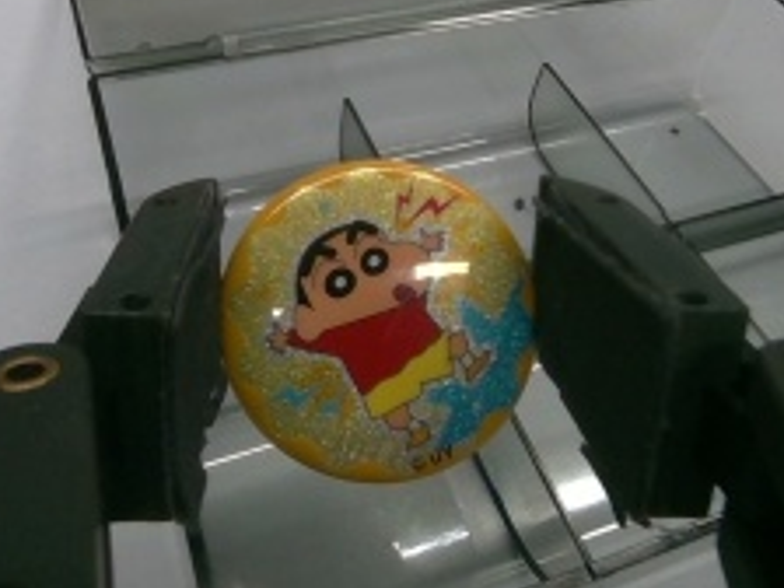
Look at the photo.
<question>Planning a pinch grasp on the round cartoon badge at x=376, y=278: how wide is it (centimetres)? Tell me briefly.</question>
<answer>About 3.7 cm, judging by the image.</answer>
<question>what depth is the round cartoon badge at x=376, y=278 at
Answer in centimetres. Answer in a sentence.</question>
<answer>That's 9.0 cm.</answer>
